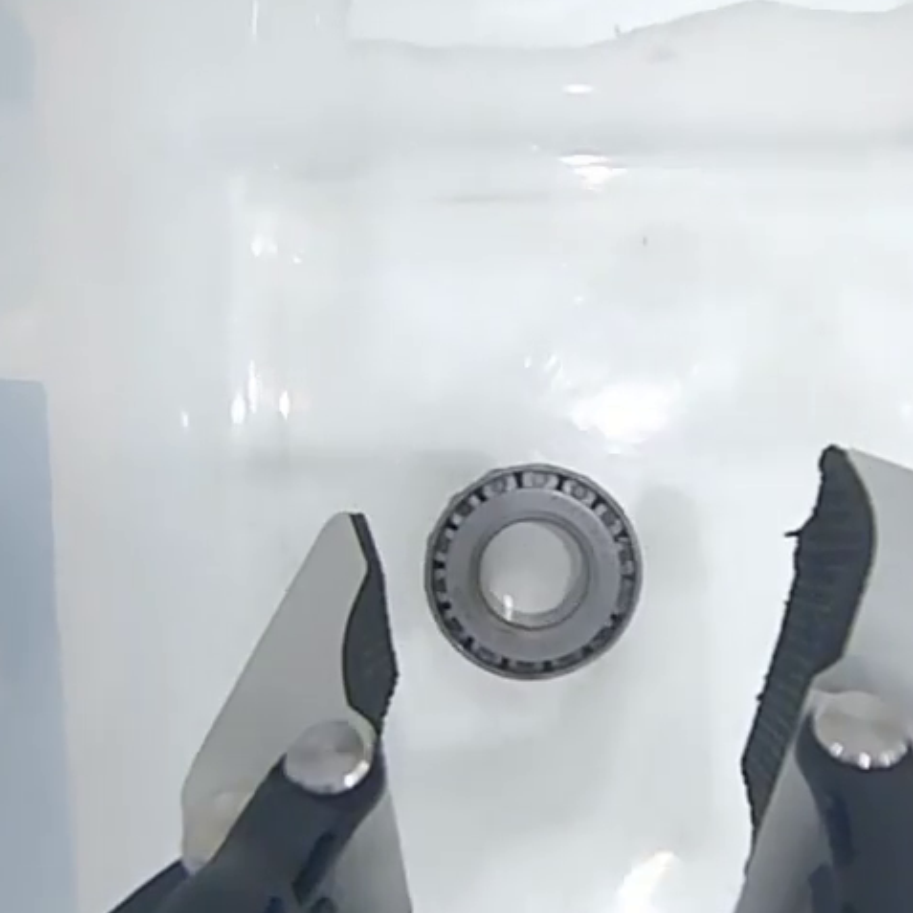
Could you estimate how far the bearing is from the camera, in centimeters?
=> around 16.9 cm
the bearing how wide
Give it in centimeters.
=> around 3.8 cm
